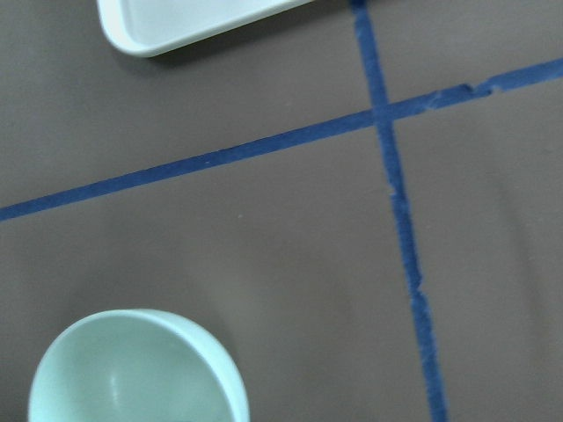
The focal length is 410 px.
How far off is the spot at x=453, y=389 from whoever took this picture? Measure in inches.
approximately 9.1 in
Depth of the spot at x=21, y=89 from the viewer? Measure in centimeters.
approximately 30.9 cm
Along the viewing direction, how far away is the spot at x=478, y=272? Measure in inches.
approximately 9.0 in
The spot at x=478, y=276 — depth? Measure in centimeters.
approximately 22.7 cm
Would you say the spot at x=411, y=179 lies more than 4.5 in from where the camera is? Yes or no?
yes
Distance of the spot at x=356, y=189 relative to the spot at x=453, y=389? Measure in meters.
approximately 0.127 m
